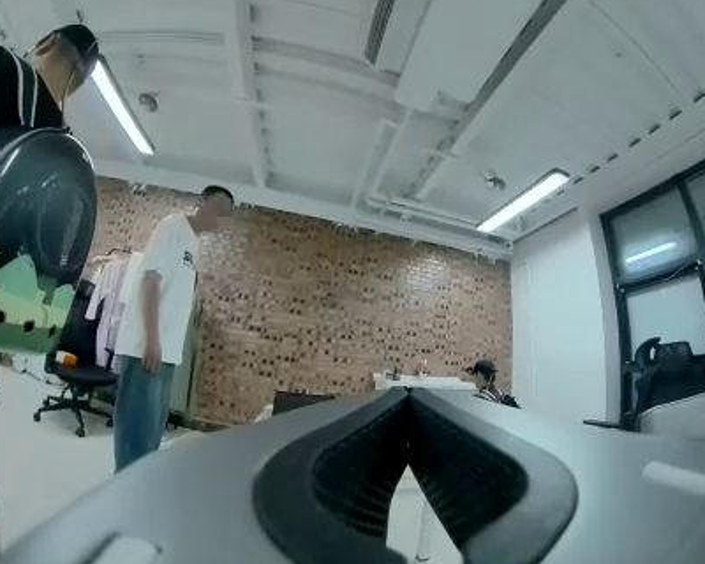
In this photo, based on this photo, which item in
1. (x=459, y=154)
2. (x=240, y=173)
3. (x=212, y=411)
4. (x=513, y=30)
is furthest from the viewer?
(x=240, y=173)

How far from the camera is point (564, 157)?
181.9 centimetres

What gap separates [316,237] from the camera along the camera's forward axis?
2.976 m

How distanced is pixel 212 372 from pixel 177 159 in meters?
2.518

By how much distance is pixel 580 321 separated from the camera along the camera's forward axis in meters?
2.070

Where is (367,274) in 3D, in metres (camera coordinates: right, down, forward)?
(0.164, -0.089, 2.970)

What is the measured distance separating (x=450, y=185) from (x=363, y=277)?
1405 millimetres

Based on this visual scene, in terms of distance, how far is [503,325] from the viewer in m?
3.082

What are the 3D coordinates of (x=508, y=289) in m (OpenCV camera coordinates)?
(2.107, 0.132, 3.214)

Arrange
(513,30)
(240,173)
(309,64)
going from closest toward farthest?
(513,30) < (309,64) < (240,173)

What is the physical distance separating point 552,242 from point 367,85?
264.2 centimetres

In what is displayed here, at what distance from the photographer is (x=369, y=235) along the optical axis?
121.24 inches

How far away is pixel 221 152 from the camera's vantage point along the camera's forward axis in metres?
2.743

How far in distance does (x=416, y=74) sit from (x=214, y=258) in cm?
254.5

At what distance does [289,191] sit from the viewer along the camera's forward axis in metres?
3.082

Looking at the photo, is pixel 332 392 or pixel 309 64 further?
pixel 332 392

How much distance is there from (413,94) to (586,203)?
2.173 metres

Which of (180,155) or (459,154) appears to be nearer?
(459,154)

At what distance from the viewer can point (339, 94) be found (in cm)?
181.6

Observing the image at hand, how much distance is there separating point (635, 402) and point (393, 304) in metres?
2.722

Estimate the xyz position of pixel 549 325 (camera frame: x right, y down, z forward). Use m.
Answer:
(2.191, 0.530, 2.482)

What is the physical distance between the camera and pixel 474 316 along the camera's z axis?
3053 millimetres
